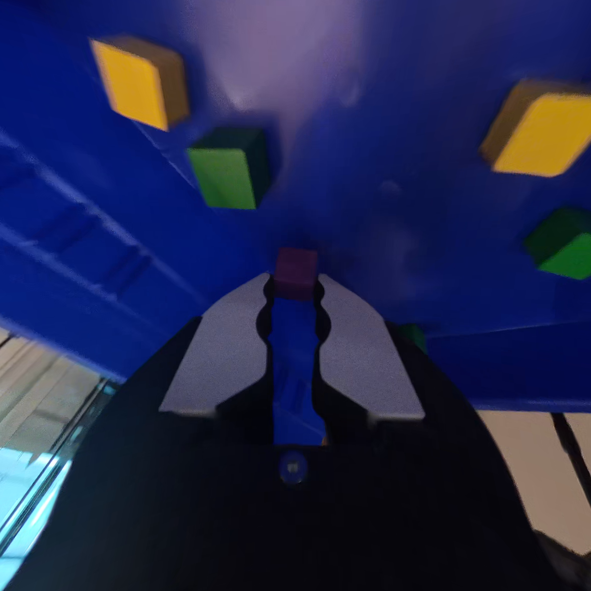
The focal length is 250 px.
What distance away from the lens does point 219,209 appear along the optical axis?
0.148 meters

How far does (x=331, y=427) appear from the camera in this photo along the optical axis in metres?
0.077

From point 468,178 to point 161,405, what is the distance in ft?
0.462

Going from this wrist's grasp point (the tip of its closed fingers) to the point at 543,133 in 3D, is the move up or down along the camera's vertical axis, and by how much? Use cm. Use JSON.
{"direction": "up", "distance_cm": 3.8}

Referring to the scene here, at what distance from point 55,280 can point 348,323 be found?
0.108 meters

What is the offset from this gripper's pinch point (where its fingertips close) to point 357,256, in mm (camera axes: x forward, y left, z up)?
(9, -39, 14)

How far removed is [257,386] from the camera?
0.226ft

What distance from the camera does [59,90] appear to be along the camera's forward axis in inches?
3.88

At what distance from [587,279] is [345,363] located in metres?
0.148

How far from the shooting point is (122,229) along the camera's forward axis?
110mm

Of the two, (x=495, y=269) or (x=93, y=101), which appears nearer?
(x=93, y=101)

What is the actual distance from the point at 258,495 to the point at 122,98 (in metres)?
0.134

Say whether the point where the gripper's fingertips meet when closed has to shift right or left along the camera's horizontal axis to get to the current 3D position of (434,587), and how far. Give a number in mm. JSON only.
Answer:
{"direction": "right", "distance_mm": 21}

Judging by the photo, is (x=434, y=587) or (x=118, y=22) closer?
(x=434, y=587)

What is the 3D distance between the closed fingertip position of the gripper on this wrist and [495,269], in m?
0.111

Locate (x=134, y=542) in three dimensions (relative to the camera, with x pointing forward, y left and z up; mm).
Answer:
(40, 26, -40)

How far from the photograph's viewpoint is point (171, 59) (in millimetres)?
91

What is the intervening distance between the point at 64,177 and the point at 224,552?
0.425 ft

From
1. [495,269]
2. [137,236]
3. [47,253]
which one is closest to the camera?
[47,253]

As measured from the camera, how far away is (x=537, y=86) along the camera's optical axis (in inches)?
2.96

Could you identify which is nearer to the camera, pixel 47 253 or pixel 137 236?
pixel 47 253

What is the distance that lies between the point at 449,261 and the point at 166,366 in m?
0.147

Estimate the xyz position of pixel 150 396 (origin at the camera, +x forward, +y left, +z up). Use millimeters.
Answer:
(66, 38, -27)

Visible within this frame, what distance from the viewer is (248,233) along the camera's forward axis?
157 mm

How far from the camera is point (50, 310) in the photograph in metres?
0.088

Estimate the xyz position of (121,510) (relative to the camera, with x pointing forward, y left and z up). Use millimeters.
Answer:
(43, 30, -37)

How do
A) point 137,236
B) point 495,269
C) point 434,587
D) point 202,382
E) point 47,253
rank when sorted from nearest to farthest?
point 434,587
point 202,382
point 47,253
point 137,236
point 495,269
